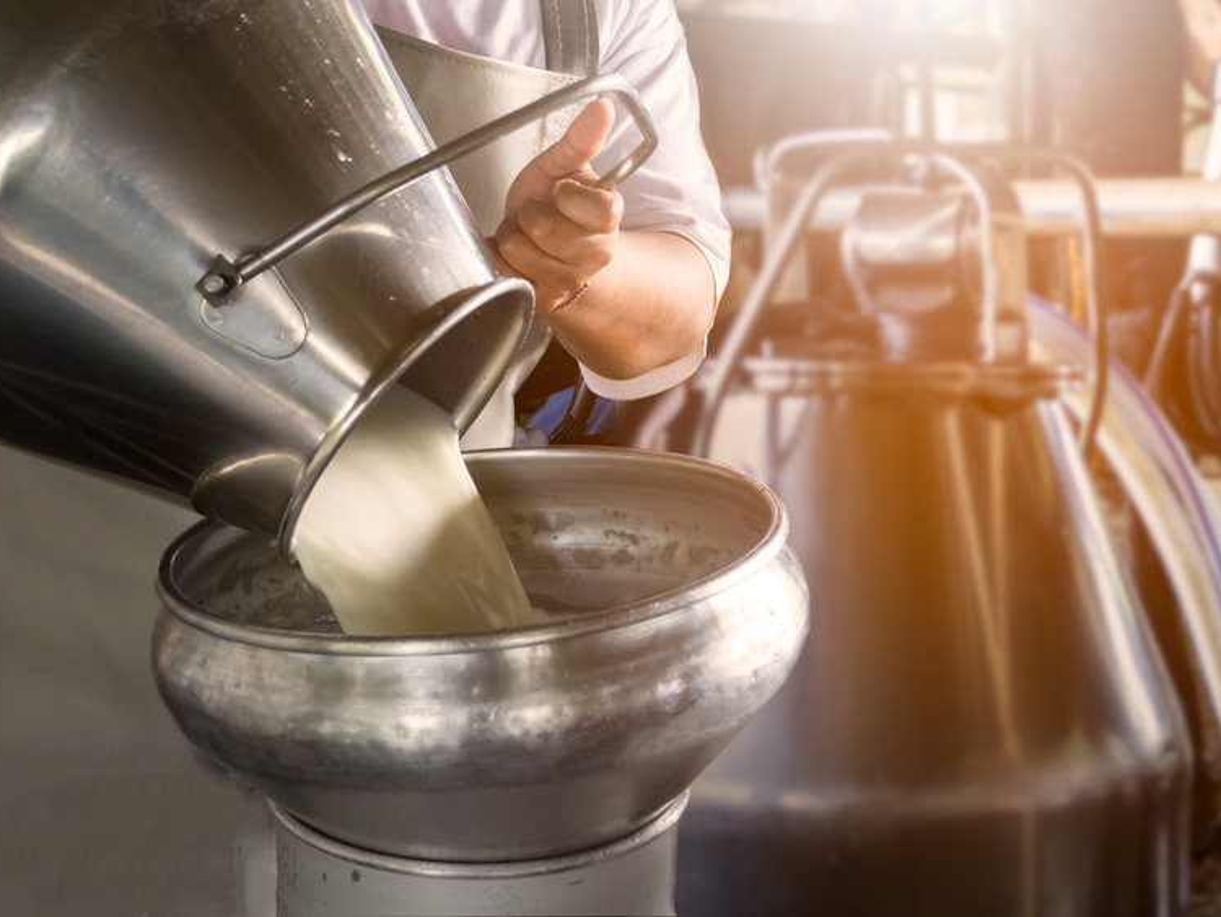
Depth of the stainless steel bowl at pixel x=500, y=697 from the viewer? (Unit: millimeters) approximately 768 mm
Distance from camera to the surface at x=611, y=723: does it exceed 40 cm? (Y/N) Y
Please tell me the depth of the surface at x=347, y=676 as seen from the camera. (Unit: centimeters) approximately 77.5 cm
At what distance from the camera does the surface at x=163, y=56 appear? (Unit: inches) approximately 31.2 in
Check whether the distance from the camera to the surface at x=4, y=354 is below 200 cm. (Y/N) Y
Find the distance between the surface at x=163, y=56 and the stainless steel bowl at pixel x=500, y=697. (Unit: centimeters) approximately 35.6 cm
